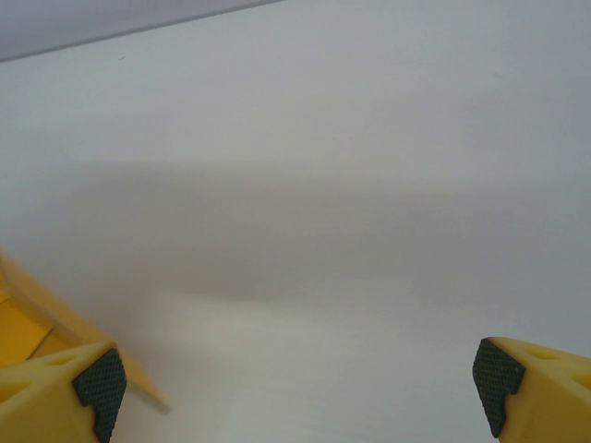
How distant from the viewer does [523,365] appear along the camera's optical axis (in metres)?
0.075

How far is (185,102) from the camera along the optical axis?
0.395m

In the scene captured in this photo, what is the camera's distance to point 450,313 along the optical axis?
0.229 metres

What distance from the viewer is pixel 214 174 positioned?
34.0 cm

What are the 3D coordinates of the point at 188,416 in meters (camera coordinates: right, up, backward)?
(-0.074, -0.133, -0.242)

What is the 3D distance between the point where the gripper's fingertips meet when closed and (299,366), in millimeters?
157

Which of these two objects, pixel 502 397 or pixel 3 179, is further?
pixel 3 179

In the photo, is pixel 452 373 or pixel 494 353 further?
pixel 452 373

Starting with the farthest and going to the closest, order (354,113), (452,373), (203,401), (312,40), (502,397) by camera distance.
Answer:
1. (312,40)
2. (354,113)
3. (203,401)
4. (452,373)
5. (502,397)

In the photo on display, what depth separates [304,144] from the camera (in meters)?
0.326

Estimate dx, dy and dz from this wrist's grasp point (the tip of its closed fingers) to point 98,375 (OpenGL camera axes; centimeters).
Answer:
(-4.7, 0.0, 1.0)

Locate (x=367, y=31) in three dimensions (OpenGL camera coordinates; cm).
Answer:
(7.0, 19.1, -36.1)

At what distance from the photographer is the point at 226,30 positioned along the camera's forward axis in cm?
42.8

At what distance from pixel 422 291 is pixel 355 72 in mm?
218

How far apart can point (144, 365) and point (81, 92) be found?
36.9cm

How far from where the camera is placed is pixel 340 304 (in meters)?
0.252

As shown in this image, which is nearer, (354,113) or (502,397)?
(502,397)

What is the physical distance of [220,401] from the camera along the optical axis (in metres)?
0.241

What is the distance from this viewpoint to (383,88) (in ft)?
1.071

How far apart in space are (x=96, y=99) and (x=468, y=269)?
0.456 meters

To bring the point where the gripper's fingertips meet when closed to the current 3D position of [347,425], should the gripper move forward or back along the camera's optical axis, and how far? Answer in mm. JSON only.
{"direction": "forward", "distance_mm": 118}

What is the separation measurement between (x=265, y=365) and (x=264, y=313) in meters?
0.037

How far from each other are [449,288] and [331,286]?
7.9cm

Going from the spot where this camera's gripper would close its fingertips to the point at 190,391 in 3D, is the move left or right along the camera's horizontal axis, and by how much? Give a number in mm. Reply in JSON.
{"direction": "left", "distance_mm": 76}

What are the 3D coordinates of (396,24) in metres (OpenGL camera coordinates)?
(0.098, 0.195, -0.354)

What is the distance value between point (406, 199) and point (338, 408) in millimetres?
153

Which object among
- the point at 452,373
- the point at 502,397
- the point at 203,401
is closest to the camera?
the point at 502,397
